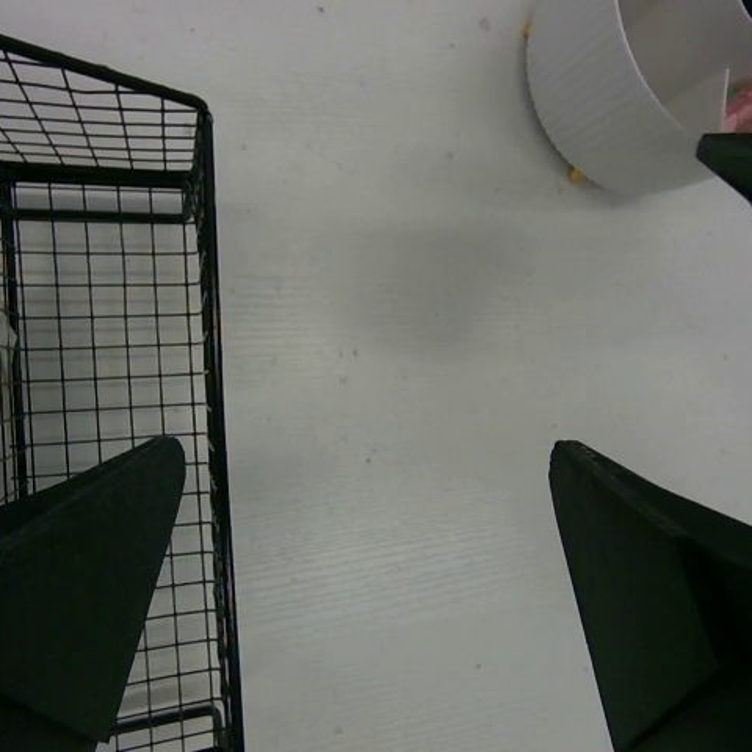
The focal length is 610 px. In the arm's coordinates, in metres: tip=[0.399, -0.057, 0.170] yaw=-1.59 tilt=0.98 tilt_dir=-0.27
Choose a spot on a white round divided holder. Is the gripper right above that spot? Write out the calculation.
White round divided holder: at (630, 77)
Spot straight below the gripper: (263, 431)
Offset right in the image ~ 0.150 m
Offset up in the image ~ 0.162 m
Image right, in the arm's axes = (cos(yaw), sin(yaw)) = (cos(-1.59), sin(-1.59)) = (-0.019, -1.000)
Image up, in the arm's axes = (-sin(yaw), cos(yaw)) = (1.000, -0.019)
Move = offset right * image right + offset up * image up = 0.150 * (-0.019, -1.000) + 0.162 * (1.000, -0.019) = (0.159, -0.153) m
Target = tip + move = (0.399, -0.057) + (0.159, -0.153) = (0.558, -0.210) m
Distance to move = sqrt(0.159**2 + (-0.153)**2) = 0.221 m
Lined up (within 0.02 m)? 0.221 >= 0.02, so no
